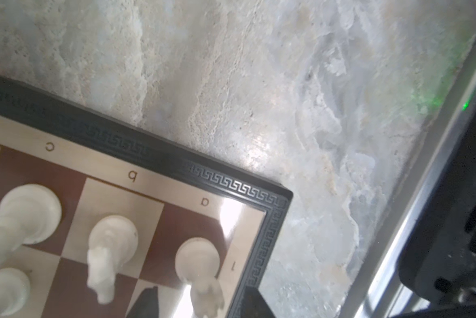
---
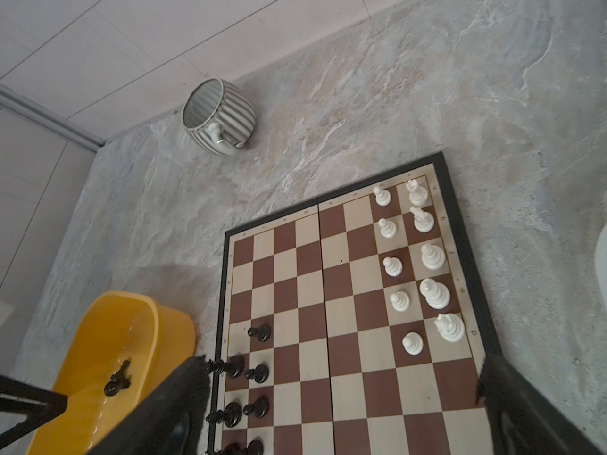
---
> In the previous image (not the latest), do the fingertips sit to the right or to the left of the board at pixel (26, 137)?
right
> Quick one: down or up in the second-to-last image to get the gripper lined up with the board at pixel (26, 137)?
up
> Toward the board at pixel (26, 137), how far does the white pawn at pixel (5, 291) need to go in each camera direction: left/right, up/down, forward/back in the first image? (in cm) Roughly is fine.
right 1 centimeter, up 5 centimeters and forward 0 centimeters
